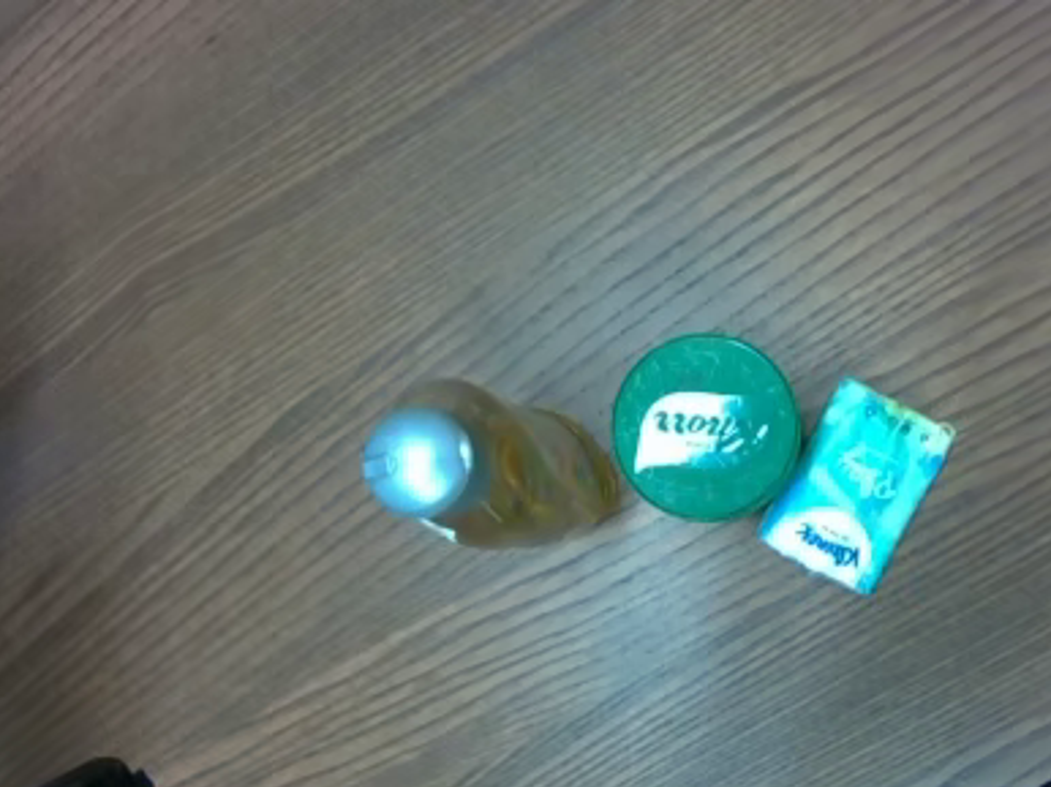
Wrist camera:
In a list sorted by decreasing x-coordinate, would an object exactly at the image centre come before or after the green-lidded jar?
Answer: After
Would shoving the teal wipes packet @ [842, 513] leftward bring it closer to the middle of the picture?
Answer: Yes
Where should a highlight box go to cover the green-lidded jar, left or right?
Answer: Right
